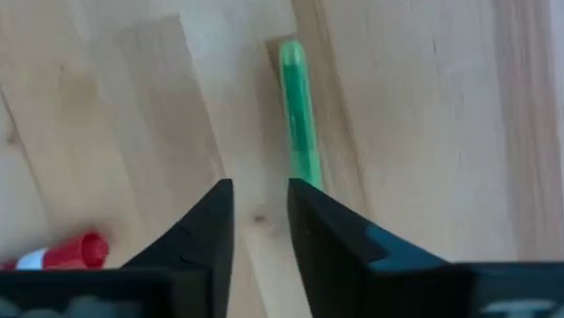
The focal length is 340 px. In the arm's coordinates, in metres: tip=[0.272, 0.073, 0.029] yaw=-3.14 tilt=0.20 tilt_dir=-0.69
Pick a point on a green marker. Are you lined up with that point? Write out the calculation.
Green marker: pixel (305, 157)
Where the gripper would land: (273, 158)
Offset right in the picture ≈ 0.013 m
Offset up in the picture ≈ 0.001 m
Picture right, in the arm's axes = (cos(yaw), sin(yaw)) = (cos(-3.14), sin(-3.14)) = (-1.000, -0.002)
Picture up, in the arm's axes = (-sin(yaw), cos(yaw)) = (0.002, -1.000)
Move = offset right × picture right + offset up × picture up = 0.013 × (-1.000, -0.002) + 0.001 × (0.002, -1.000) = (-0.013, -0.001) m
Target = tip + move = (0.272, 0.073) + (-0.013, -0.001) = (0.259, 0.072) m
Distance to move = √((-0.013)² + (-0.001)²) = 0.013 m
Lined up (within 0.02 m)? 0.013 < 0.02, so yes
